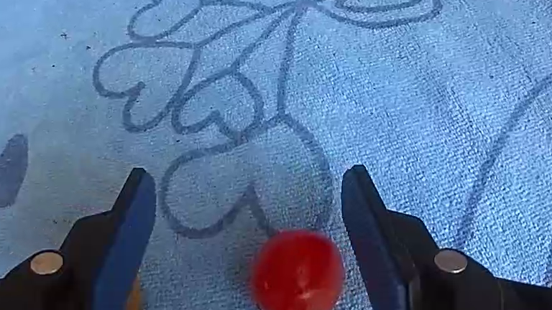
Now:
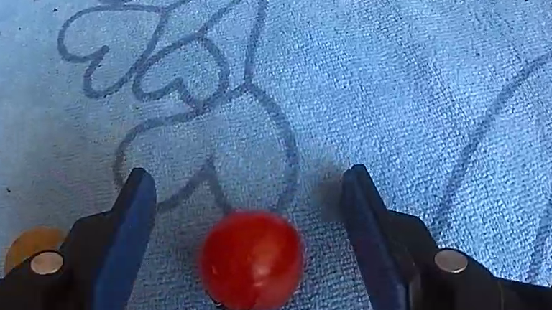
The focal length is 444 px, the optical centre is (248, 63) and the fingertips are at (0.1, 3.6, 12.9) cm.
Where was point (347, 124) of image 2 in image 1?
[375, 147]
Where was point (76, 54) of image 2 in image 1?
[113, 90]
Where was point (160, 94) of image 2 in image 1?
[199, 127]
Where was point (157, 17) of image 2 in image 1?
[190, 53]
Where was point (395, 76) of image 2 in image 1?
[417, 101]
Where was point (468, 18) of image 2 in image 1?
[480, 43]
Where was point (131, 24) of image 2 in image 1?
[164, 60]
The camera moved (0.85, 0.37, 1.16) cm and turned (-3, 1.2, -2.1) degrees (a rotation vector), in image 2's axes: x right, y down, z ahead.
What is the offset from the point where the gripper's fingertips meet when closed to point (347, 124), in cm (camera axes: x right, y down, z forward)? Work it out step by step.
Match in image 1: (375, 147)
Lens distortion: too large to triangulate
Estimated depth ≈ 13.8 cm
Right of the camera = (x − centre x) × depth / focal length = (347 − 248) × 13.8 / 444 = 3.1 cm
Down from the camera = (y − centre y) × depth / focal length = (124 − 63) × 13.8 / 444 = 1.9 cm
From the fingertips = (right, down, depth) − fingertips = (3.1, 1.9, 13.8) − (0.1, 3.6, 12.9) = (3.0, -1.7, 0.9) cm
Would the fingertips close on that exact spot? maybe
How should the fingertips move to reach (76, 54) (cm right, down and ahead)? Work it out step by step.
Match in image 1: (113, 90)
Lens distortion: too large to triangulate
Estimated depth ≈ 17.7 cm
Right of the camera ≈ -7.2 cm
Down from the camera ≈ -0.4 cm
From the fingertips = (right, down, depth) − fingertips = (-7.2, -0.4, 17.7) − (0.1, 3.6, 12.9) = (-7.3, -4.0, 4.8) cm
Would the fingertips close on that exact spot? no
